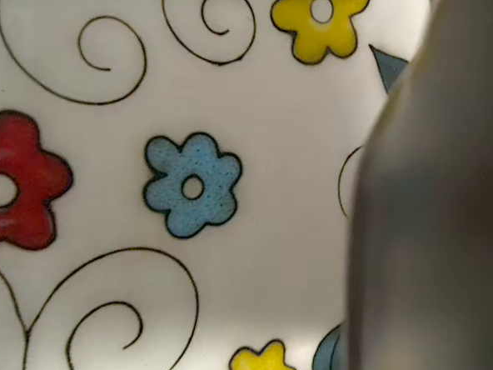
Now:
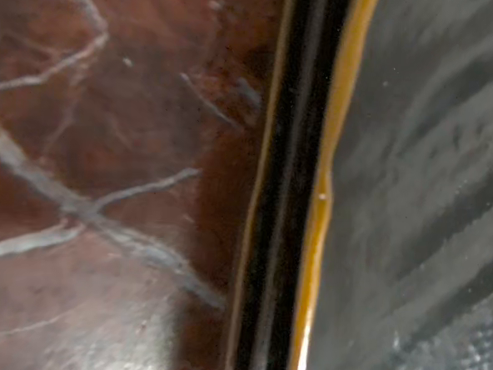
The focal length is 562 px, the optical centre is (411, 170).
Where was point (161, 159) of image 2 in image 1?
out of view
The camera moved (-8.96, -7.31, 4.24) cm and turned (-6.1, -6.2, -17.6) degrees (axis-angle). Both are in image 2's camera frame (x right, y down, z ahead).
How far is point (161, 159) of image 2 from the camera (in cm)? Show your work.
Match in image 1: out of view, so can't triangulate
Estimated depth ≈ 11.3 cm
